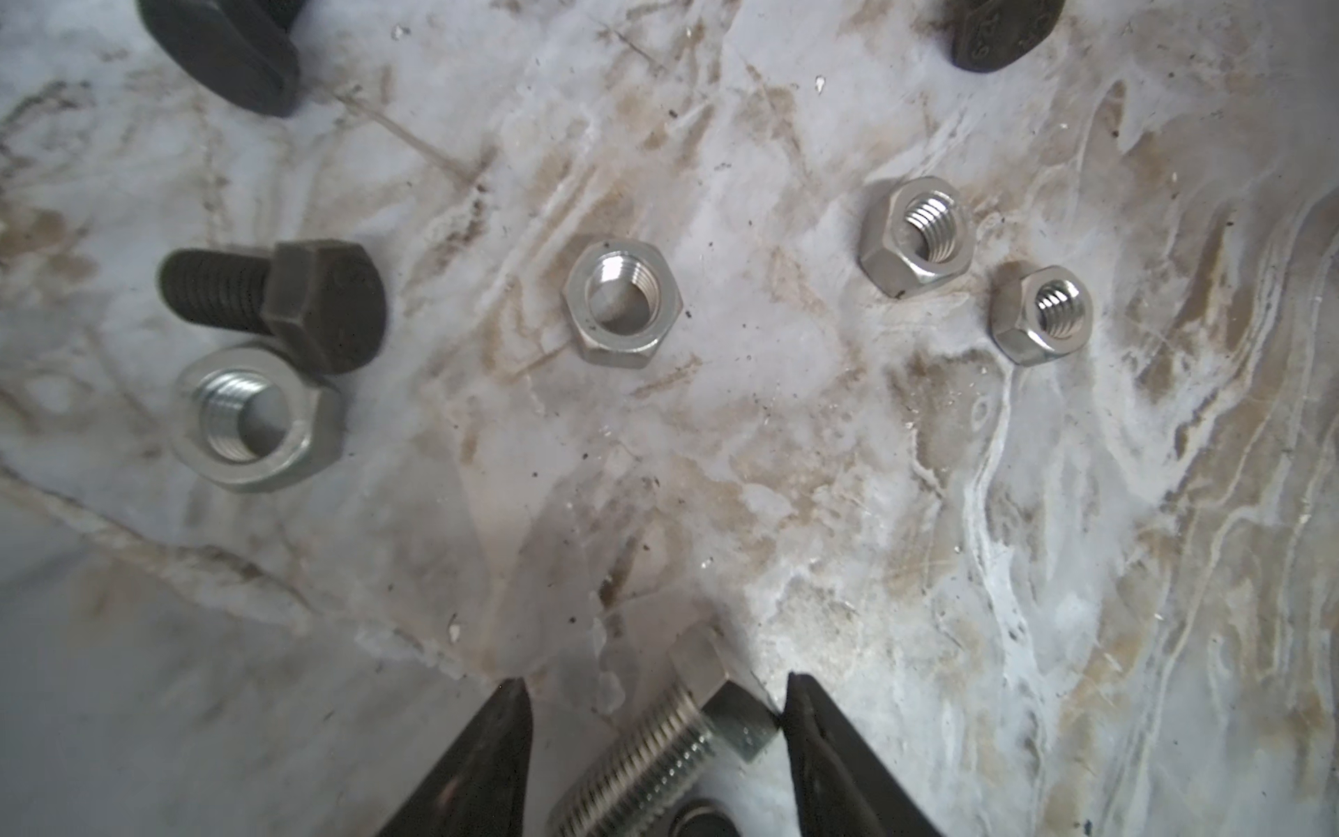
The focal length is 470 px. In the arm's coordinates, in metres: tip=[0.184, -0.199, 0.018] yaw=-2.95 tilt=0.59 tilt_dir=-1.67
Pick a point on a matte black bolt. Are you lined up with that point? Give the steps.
Matte black bolt: at (291, 305)
Where the gripper would land: (661, 701)
Offset right in the picture ≈ -0.066 m
Offset up in the picture ≈ 0.070 m
Picture right, in the arm's axes = (cos(yaw), sin(yaw)) = (cos(-2.95), sin(-2.95)) = (-0.982, -0.190)
Picture up, in the arm's axes = (-sin(yaw), cos(yaw)) = (0.190, -0.982)
Move = offset right * picture right + offset up * picture up = -0.066 * (-0.982, -0.190) + 0.070 * (0.190, -0.982) = (0.078, -0.056) m
Target = tip + move = (0.184, -0.199) + (0.078, -0.056) = (0.262, -0.255) m
Length of the move = sqrt(0.078^2 + (-0.056)^2) = 0.096 m
Lined up (within 0.02 m)? 0.096 >= 0.02, so no
